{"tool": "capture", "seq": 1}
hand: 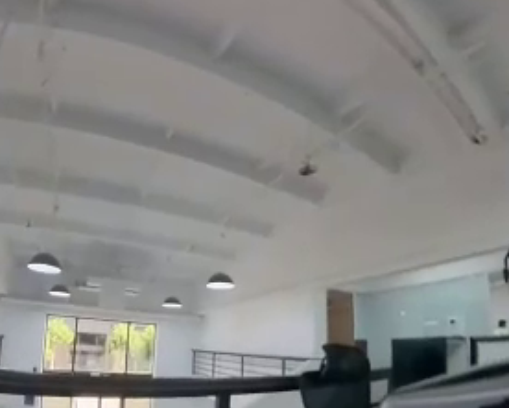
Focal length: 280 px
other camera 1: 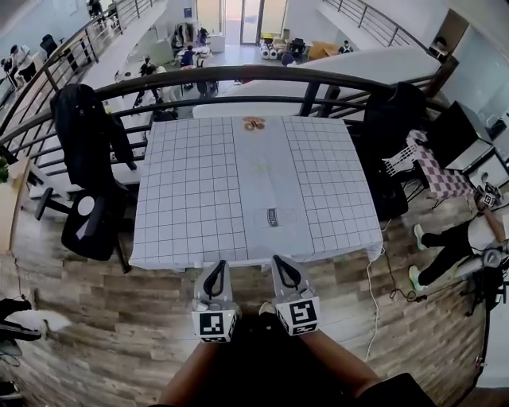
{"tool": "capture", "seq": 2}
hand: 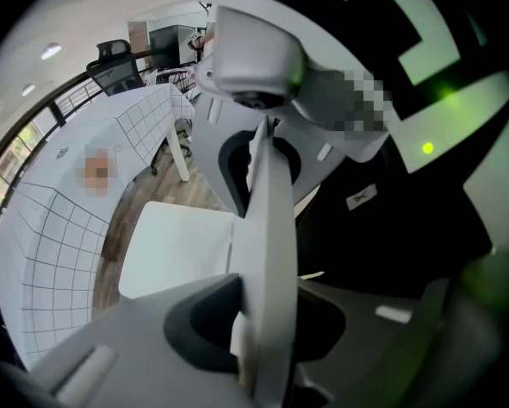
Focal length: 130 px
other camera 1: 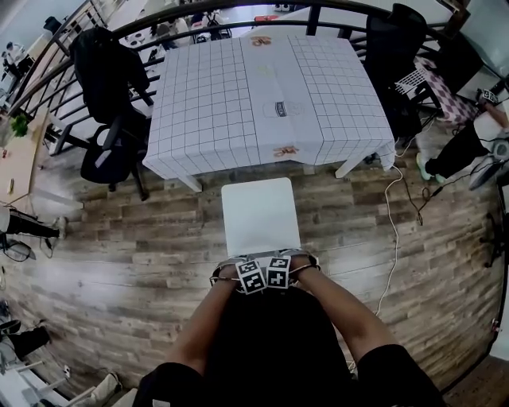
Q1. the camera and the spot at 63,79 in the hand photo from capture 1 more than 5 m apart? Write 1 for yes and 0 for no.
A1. 0

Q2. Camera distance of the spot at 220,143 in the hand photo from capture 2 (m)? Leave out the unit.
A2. 0.07

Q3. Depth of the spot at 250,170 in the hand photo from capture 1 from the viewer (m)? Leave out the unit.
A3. 3.63

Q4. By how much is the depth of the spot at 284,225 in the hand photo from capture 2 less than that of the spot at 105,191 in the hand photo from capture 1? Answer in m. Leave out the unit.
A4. 3.46

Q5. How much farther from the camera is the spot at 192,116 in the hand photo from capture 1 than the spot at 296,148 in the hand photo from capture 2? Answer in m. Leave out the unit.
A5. 2.87

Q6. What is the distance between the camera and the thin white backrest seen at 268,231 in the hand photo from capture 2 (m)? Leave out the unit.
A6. 0.08

